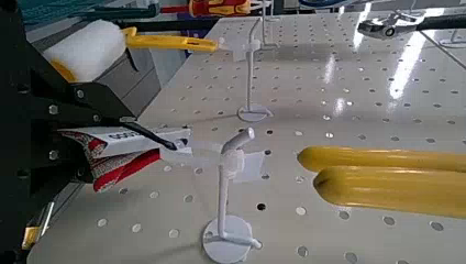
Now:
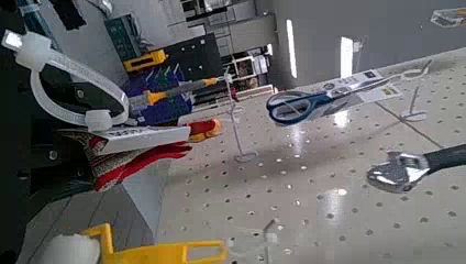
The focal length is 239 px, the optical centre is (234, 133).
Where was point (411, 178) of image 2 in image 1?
[398, 24]
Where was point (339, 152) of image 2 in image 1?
[356, 56]
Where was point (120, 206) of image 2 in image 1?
[152, 97]
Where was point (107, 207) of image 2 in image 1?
[141, 91]
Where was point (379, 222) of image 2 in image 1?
[364, 99]
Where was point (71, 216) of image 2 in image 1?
[112, 80]
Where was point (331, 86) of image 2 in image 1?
out of view
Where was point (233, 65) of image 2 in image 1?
hidden
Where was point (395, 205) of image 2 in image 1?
[386, 93]
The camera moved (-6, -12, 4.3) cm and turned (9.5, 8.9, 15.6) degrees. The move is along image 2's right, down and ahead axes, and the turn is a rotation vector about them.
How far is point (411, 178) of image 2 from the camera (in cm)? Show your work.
Same point in image 1: (398, 24)
Lens distortion: small
Corrected for the turn = (398, 24) rotated by (-9.5, -8.9, -15.6) degrees = (316, 46)
Disparity in y = 46 − 178 = -132 px
Pixels from centre = 46 − 133 = -87 px
Depth = (focal length × move down − pixels from centre × move ahead) ÷ disparity = (239 × (-12) − (-87) × 4.3) ÷ (-132) = (-2868 − (-374.1)) ÷ (-132) = -2493.9 ÷ (-132) = 18.9 cm
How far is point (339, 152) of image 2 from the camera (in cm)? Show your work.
Same point in image 1: (356, 56)
Lens distortion: small
Corrected for the turn = (356, 56) rotated by (-9.5, -8.9, -15.6) degrees = (291, 79)
Disparity in y = 79 − 152 = -73 px
Pixels from centre = 79 − 133 = -54 px
Depth = (focal length × move down − pixels from centre × move ahead) ÷ disparity = (239 × (-12) − (-54) × 4.3) ÷ (-73) = (-2868 − (-232.2)) ÷ (-73) = -2635.8 ÷ (-73) = 36.1 cm
